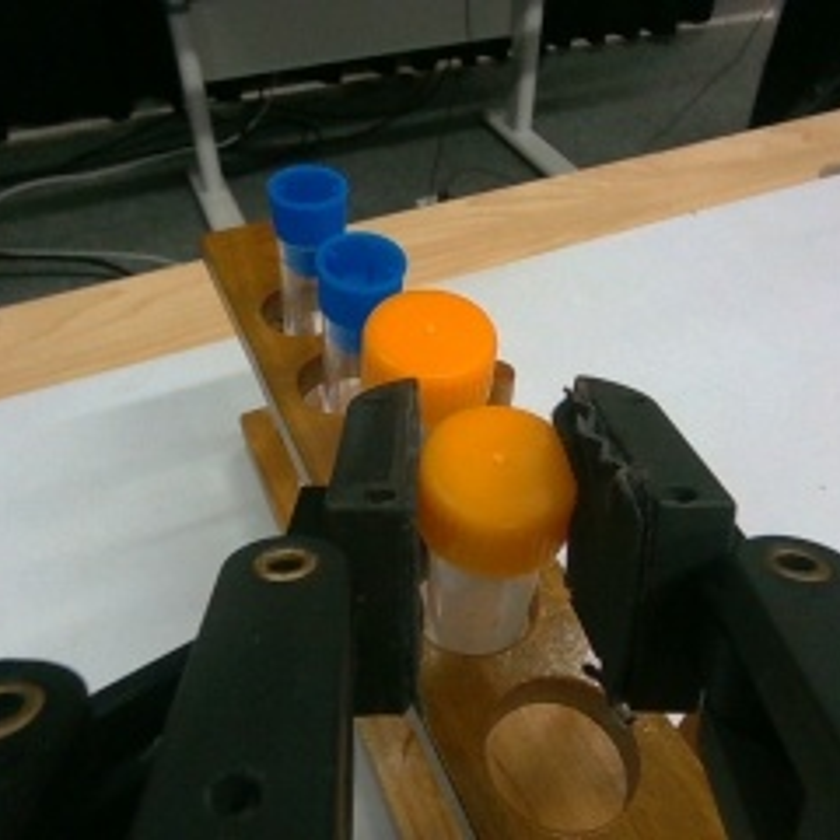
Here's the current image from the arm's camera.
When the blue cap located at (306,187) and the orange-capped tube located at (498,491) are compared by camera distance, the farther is the blue cap.
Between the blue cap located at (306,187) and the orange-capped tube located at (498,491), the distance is 102 mm.
